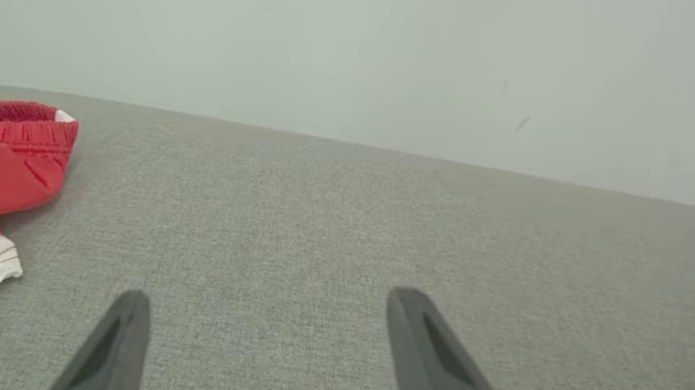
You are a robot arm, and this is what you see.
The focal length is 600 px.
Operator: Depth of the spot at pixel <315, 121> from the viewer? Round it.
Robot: about 0.66 m
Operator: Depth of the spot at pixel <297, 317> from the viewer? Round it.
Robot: about 0.26 m
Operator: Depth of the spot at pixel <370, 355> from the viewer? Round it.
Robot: about 0.25 m
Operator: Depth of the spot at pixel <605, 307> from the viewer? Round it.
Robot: about 0.33 m
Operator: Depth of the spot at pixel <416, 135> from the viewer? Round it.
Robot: about 0.68 m
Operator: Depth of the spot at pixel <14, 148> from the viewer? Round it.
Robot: about 0.29 m
